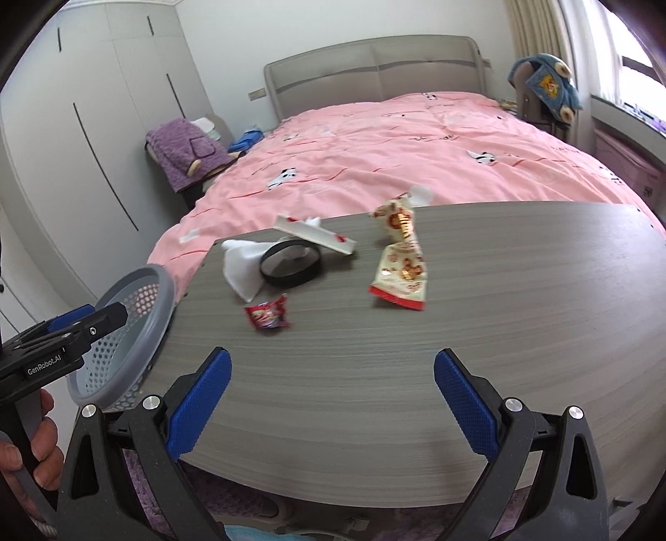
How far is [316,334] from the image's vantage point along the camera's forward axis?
21.5cm

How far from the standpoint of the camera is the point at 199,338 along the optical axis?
24.4 centimetres

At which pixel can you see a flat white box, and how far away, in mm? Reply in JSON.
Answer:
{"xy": [316, 235], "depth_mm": 255}

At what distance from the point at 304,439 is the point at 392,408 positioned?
0.214ft

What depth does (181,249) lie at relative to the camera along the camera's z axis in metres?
0.566

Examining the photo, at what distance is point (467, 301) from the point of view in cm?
19.6

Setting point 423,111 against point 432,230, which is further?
point 423,111

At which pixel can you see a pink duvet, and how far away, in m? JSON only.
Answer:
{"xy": [396, 146], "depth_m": 0.670}

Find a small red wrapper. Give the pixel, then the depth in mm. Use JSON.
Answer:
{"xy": [269, 317], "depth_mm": 221}

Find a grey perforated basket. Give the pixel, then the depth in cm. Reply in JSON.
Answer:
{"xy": [133, 329], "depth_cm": 38.9}

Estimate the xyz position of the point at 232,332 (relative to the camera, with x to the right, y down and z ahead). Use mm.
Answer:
(-101, 54, 239)

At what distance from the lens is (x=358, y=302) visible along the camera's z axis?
22.8 centimetres

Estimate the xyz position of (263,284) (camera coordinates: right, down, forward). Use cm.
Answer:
(-7.8, 0.6, 27.7)

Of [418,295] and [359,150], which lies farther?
[359,150]

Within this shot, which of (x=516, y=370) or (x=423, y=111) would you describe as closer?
(x=516, y=370)

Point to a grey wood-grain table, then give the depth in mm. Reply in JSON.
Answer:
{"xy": [479, 312], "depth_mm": 185}

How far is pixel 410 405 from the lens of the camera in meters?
0.153

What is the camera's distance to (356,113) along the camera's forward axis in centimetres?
136.4

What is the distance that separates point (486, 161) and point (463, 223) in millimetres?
394

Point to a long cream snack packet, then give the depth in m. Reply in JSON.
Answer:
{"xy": [402, 260], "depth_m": 0.231}

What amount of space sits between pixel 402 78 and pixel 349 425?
2.298 meters

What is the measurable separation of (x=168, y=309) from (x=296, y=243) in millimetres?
186

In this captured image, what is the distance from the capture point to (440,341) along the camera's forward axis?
180 mm
